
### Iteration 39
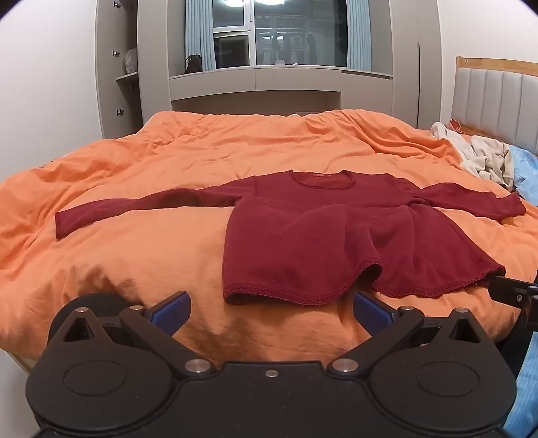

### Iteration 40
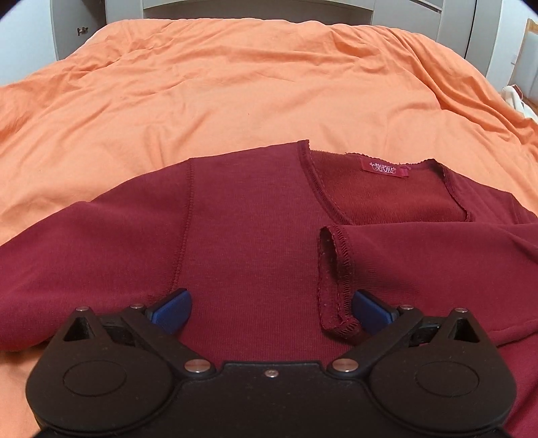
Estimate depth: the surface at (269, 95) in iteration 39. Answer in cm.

186.0 centimetres.

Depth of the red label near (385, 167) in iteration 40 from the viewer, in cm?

22.5 centimetres.

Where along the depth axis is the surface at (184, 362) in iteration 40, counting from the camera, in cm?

6.1 centimetres.

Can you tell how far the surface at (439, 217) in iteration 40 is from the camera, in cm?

18.6 centimetres.

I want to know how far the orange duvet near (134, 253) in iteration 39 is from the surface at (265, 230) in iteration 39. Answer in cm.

14.3 centimetres.

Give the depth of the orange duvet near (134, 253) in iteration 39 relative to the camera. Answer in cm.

23.0 centimetres.

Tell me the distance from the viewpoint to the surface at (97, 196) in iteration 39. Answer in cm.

48.0 centimetres.

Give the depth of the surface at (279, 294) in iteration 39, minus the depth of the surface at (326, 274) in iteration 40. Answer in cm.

5.4 centimetres.

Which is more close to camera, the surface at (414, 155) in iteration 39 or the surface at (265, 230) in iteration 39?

The surface at (265, 230) in iteration 39.

